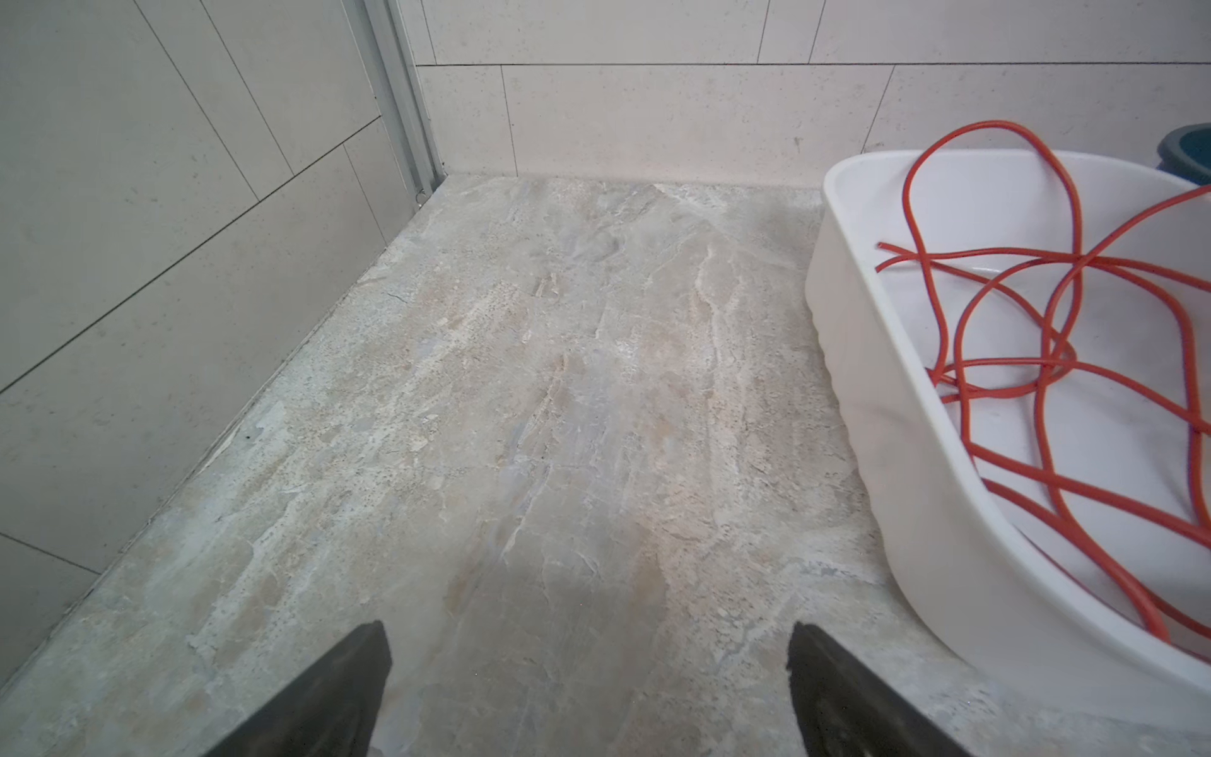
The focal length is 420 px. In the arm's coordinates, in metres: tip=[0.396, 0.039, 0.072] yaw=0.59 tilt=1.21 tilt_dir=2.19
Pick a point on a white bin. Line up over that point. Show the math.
White bin: pixel (998, 603)
Where the gripper would land: (591, 705)
Offset right in the image ≈ 0.109 m
Offset up in the image ≈ 0.012 m
Image right, in the arm's axes = (cos(yaw), sin(yaw)) = (cos(0.59), sin(0.59)) = (0.831, 0.556)
Image up, in the arm's axes = (-sin(yaw), cos(yaw)) = (-0.556, 0.831)
Move = offset right × image right + offset up × image up = 0.109 × (0.831, 0.556) + 0.012 × (-0.556, 0.831) = (0.084, 0.071) m
Target = tip + move = (0.396, 0.039) + (0.084, 0.071) = (0.480, 0.110) m
Distance to move = √(0.084² + 0.071²) = 0.110 m
Lined up before moving (within 0.02 m)? 0.110 ≥ 0.02, so no
